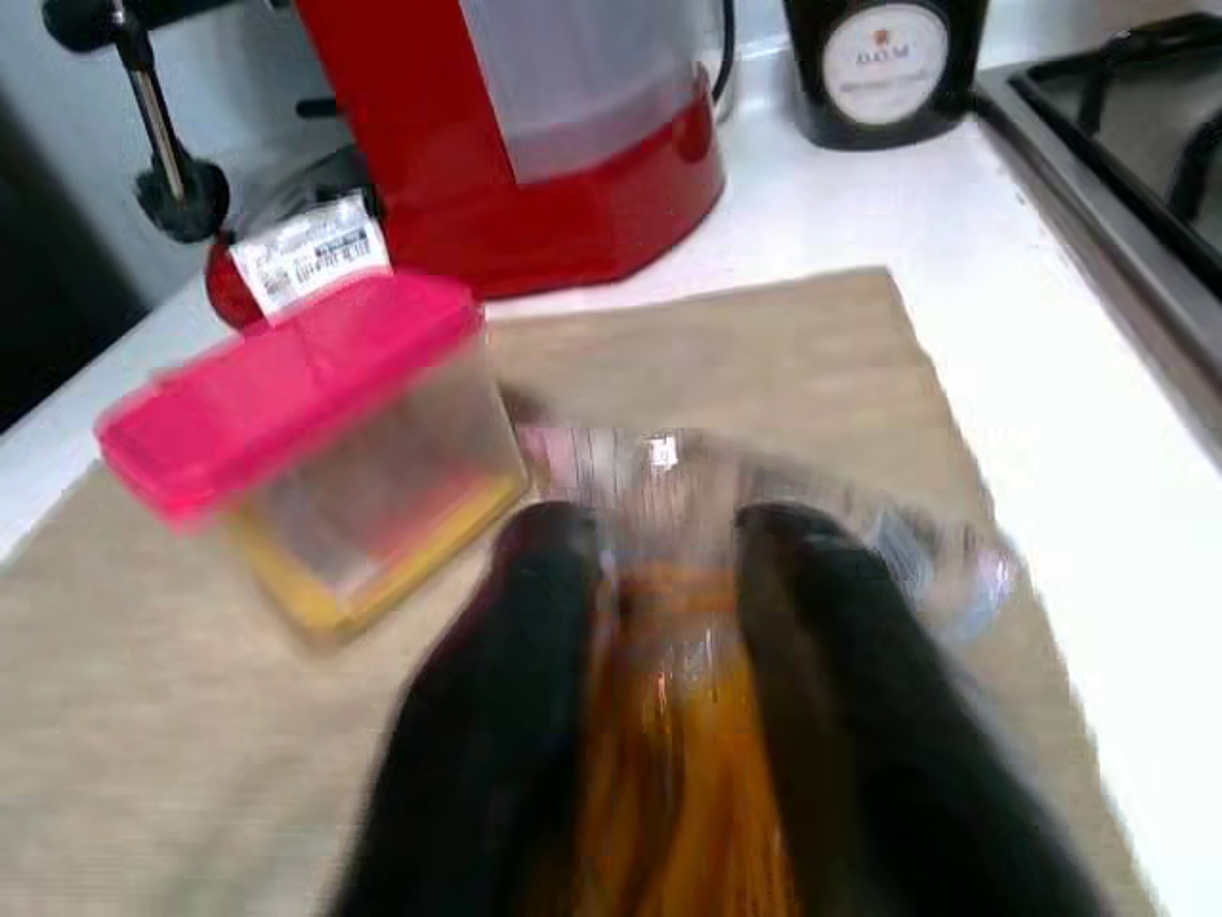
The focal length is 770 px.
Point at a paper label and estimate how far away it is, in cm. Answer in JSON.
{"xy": [333, 243], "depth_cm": 33.1}
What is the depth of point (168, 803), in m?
0.181
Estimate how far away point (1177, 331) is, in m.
0.216
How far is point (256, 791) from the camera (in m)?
0.177
